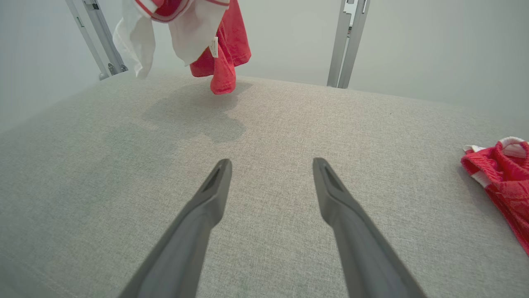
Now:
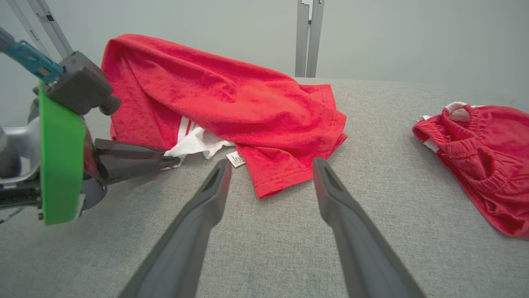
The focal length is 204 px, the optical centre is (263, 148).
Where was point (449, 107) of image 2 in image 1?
[503, 142]
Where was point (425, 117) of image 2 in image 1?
[474, 148]
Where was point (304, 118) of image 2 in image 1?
moved
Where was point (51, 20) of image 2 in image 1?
[96, 8]
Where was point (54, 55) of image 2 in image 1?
[96, 44]
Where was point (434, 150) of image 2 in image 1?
[483, 185]
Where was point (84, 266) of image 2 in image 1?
[122, 260]
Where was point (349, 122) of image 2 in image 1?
[392, 143]
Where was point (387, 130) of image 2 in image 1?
[432, 157]
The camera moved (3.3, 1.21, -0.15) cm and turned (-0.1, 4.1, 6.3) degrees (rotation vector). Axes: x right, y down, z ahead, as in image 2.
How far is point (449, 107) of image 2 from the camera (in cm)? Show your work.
Same point in image 1: (503, 142)
Lens distortion: too large to triangulate
Estimated depth ~ 24.4 cm
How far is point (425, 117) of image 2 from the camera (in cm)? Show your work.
Same point in image 1: (474, 148)
Lens distortion: too large to triangulate
Estimated depth ~ 28.4 cm
